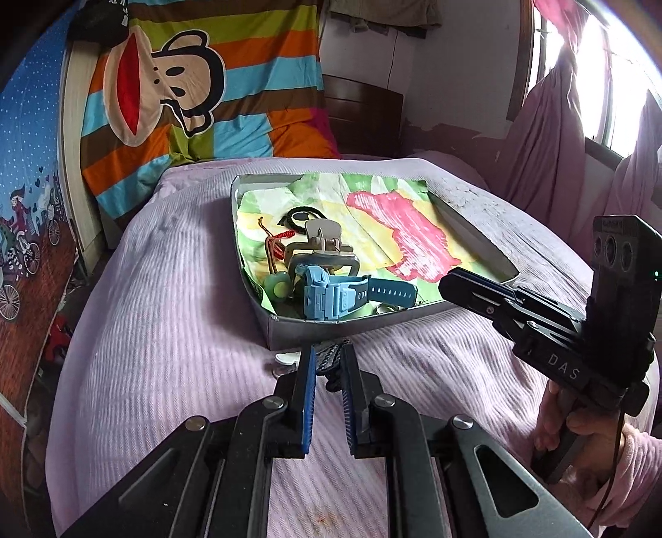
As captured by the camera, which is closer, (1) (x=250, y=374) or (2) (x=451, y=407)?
(1) (x=250, y=374)

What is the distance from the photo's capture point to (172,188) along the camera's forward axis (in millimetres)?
670

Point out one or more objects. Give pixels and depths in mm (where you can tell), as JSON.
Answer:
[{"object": "dark chain", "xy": [329, 358]}, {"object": "striped monkey blanket", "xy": [186, 104], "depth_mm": 847}, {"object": "blue watch", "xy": [331, 296], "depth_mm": 163}, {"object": "grey tray", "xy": [306, 329], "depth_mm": 165}, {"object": "black hair tie", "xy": [300, 216]}]

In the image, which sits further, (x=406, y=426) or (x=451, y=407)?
(x=451, y=407)

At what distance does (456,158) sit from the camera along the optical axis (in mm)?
1123

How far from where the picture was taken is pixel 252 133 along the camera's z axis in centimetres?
98.5

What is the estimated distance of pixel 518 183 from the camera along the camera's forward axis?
850 millimetres

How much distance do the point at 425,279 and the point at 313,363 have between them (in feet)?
0.691

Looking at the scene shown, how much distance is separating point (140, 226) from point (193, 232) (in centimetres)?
18.7

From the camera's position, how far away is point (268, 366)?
0.492 ft

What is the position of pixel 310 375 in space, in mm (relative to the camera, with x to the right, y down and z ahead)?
(-6, 32, 90)

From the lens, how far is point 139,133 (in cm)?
69.9

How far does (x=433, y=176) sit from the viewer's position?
1.645ft

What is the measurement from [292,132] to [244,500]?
1.318 m

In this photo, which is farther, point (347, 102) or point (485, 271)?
point (347, 102)

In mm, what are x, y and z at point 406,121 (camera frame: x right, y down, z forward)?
(581, -1212, 1497)

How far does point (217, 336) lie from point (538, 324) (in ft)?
0.634

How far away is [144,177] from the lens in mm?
793
